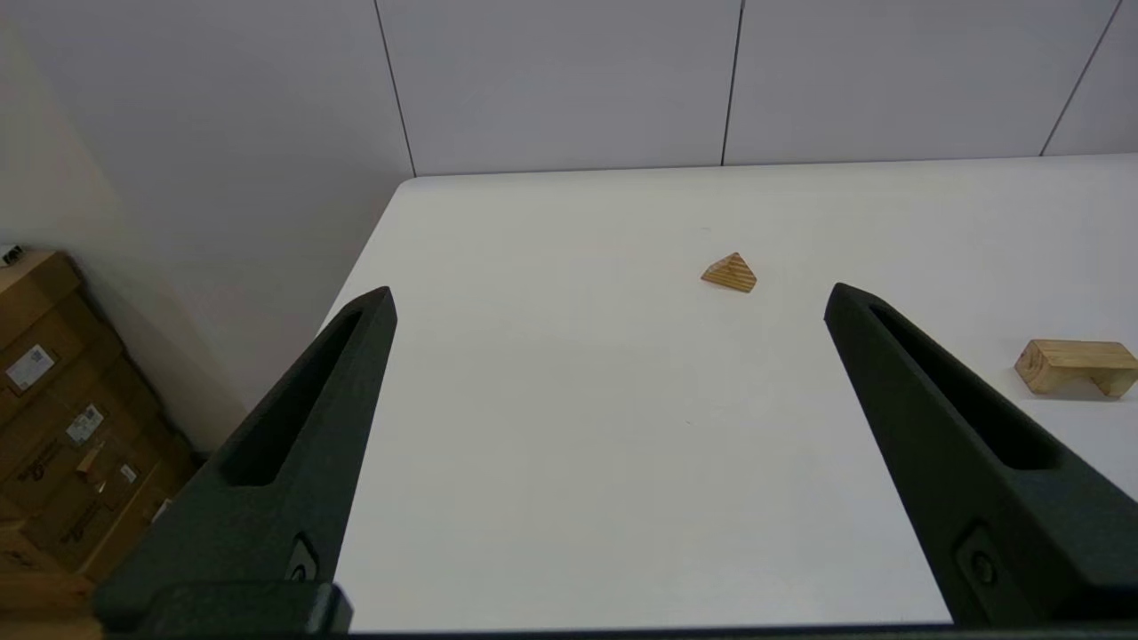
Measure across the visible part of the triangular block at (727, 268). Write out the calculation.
Real size ~ 4.0 cm
Opposite edges: (713, 264), (754, 276)
Size in the image = sqrt((754 - 713)**2 + (276 - 264)**2) = 43 px
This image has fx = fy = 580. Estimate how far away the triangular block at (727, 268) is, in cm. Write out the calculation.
Distance from the camera = focal length * real size / size in the image = 580 * 4.0 / 43 = 54.0 cm
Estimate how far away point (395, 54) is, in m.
0.635
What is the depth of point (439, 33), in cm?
62.2
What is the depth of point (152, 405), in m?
1.006
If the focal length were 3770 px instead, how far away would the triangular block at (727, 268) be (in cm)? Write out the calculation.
Distance from the camera = focal length * real size / size in the image = 3770 * 4.0 / 43 = 350.7 cm
